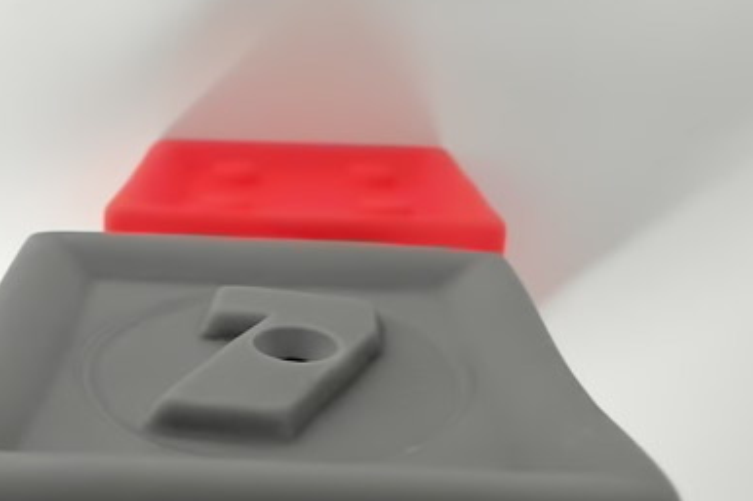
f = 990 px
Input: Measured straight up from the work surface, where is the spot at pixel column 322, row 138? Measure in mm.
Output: It's 0 mm up.
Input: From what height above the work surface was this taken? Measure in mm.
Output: It's 177 mm up.
